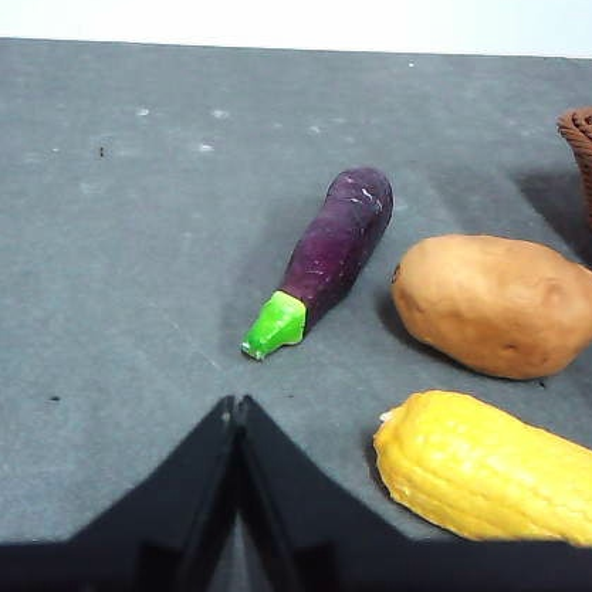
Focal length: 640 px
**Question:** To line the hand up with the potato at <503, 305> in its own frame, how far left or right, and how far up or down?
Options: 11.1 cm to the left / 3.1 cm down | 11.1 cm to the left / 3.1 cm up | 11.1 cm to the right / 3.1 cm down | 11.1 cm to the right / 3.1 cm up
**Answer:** 11.1 cm to the right / 3.1 cm down

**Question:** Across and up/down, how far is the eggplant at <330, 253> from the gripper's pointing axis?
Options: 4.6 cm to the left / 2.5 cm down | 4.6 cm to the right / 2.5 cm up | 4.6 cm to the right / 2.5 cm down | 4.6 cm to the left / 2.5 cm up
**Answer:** 4.6 cm to the right / 2.5 cm down

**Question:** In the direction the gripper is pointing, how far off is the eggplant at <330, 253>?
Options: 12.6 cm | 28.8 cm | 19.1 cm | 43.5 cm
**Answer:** 19.1 cm

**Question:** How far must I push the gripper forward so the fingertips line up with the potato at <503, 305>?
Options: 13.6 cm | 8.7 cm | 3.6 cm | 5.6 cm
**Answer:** 13.6 cm

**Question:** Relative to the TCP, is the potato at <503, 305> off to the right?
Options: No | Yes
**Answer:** Yes

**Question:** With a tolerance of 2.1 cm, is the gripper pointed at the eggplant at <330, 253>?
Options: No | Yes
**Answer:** No

